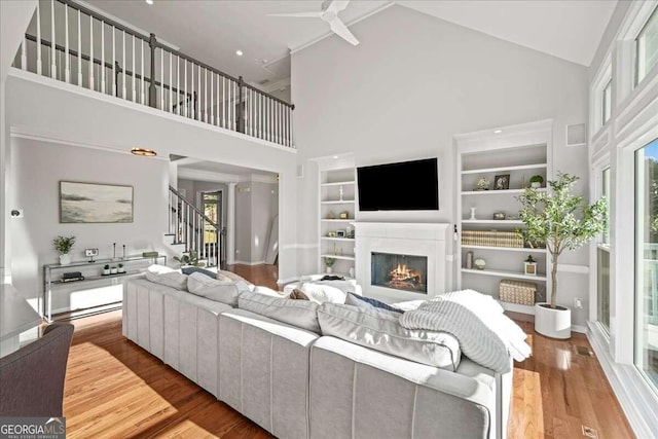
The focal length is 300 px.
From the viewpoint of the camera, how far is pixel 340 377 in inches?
59.1

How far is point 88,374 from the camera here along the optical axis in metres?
2.62

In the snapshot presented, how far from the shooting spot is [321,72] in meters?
6.02

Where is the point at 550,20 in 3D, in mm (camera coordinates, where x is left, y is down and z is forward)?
(-2229, -2006, 3023)

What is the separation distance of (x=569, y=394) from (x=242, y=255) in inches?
305

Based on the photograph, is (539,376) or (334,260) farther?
(334,260)

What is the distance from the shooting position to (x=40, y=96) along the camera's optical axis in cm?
304

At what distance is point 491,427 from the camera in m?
1.13

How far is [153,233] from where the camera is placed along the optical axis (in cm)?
561

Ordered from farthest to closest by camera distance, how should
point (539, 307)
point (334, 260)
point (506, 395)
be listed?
point (334, 260)
point (539, 307)
point (506, 395)

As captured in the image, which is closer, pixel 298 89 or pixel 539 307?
pixel 539 307

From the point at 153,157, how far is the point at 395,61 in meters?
4.61

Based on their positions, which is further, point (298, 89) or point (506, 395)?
point (298, 89)

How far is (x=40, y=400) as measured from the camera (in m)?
1.08

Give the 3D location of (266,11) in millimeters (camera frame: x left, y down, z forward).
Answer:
(1114, -3719, 5383)

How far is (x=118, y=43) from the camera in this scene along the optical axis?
5797 mm

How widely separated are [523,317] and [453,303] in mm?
3158

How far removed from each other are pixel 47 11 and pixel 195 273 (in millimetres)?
5858

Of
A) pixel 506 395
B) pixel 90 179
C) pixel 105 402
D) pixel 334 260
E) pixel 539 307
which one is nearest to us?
pixel 506 395

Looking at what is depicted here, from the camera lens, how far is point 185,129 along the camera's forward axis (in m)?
4.33

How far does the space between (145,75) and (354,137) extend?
166 inches

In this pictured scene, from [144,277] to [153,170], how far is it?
3.01m

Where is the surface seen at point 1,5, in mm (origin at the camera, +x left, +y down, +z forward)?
(1716, -1121, 1575)
